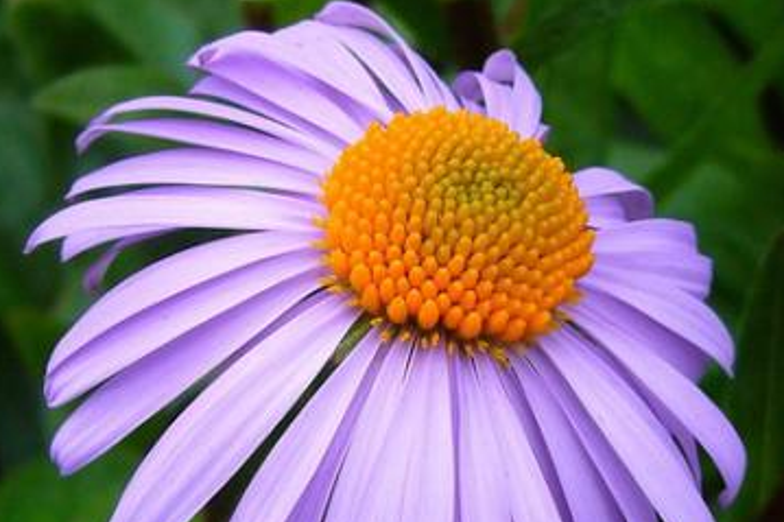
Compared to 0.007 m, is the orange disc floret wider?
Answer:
Yes.
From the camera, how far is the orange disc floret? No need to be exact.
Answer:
Approx. 0.18 m.
